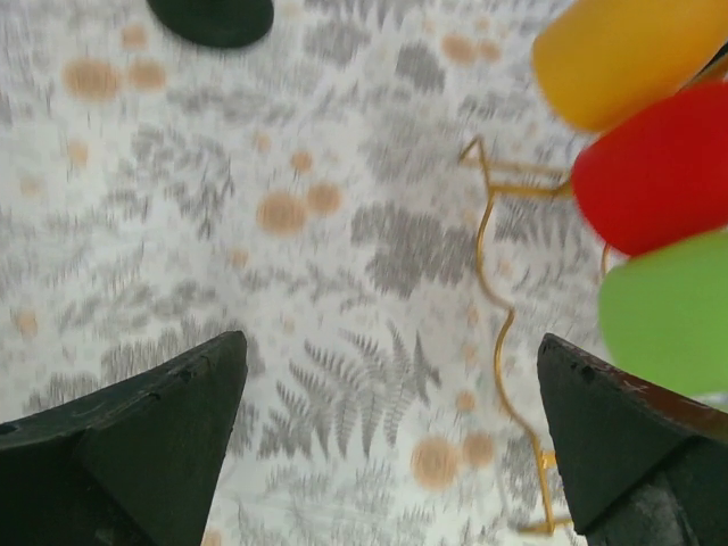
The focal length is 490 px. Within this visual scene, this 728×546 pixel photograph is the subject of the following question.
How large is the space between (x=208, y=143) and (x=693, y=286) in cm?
36.4

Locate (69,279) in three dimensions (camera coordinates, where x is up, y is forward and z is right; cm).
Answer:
(-0.4, 35.4, -20.6)

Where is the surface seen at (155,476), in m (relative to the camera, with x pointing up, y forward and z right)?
(-0.039, 0.095, -0.040)

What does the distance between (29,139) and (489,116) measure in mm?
415

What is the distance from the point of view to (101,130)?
39.3 centimetres

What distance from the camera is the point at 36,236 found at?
0.36 m

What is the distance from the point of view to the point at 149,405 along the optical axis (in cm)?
9.3

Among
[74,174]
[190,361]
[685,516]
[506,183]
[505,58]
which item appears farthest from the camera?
[505,58]

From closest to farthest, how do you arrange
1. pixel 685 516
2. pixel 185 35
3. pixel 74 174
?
pixel 685 516, pixel 74 174, pixel 185 35

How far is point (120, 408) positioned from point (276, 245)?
32.3 cm

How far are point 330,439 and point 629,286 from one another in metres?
0.24

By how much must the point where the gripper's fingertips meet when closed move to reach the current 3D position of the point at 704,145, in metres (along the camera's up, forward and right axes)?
(0.082, 0.074, 0.156)

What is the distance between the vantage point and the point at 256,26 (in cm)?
45.5

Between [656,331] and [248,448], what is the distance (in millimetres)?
274

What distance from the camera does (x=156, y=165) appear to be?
0.40 m

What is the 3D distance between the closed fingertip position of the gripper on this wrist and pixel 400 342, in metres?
0.26

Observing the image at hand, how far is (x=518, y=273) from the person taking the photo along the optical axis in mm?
466

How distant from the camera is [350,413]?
37.9cm

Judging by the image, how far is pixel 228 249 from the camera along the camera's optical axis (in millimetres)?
393

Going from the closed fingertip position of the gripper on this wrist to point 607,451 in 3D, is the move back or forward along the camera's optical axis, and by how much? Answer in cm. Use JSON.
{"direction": "back", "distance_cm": 5.4}

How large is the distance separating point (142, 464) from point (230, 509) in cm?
28.1

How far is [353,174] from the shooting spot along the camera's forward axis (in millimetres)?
447

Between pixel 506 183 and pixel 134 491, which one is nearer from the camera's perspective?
pixel 134 491

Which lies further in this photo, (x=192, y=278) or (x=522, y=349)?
(x=522, y=349)

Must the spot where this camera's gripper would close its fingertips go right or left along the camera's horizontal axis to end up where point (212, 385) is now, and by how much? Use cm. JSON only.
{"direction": "left", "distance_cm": 4.5}

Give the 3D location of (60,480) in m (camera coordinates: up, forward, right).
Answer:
(-0.029, 0.070, -0.042)

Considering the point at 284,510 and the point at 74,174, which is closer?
the point at 284,510
